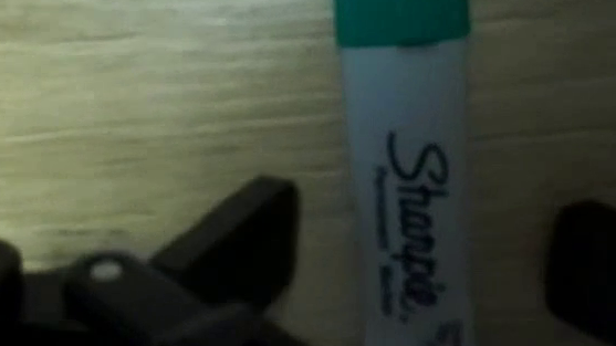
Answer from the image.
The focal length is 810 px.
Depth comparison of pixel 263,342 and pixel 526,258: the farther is pixel 526,258.
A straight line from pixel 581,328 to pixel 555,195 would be 2.3 in long.
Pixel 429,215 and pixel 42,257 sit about 3.0 in from each other.
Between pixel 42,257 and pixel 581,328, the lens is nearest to pixel 581,328.
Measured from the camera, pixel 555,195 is 6.1 in away.
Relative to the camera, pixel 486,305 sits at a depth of 5.7 in.
